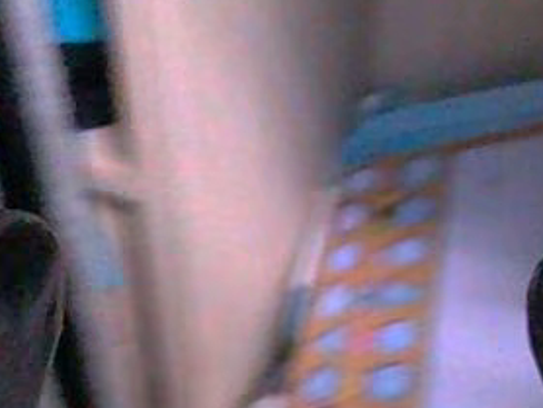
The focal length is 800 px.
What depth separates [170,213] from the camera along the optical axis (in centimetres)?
42.7

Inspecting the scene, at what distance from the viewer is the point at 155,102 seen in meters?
0.379

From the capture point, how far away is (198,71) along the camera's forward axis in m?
0.402

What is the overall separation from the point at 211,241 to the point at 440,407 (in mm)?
195

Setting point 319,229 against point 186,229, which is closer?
point 186,229

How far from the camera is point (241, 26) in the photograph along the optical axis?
17.06 inches

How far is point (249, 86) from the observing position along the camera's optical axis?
46.7 centimetres

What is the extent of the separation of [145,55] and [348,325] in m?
0.320

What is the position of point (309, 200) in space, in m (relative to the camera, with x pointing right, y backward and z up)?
(0.030, -0.651, 0.002)

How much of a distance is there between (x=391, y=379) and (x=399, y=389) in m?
0.010

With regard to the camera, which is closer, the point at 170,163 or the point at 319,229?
the point at 170,163

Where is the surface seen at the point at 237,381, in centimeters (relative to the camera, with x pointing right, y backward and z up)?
(-2.7, -60.9, -13.7)

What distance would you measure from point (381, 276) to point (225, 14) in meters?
0.278

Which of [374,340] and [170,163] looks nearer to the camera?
[170,163]

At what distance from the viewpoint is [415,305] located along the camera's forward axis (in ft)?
1.931

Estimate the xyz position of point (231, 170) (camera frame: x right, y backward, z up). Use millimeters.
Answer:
(-24, -478, 19)

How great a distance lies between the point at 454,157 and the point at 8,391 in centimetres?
59.6

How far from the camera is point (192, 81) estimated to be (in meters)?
0.401

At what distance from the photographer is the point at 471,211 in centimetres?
61.1

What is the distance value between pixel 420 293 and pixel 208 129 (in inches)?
9.50

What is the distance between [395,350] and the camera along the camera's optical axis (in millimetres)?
578
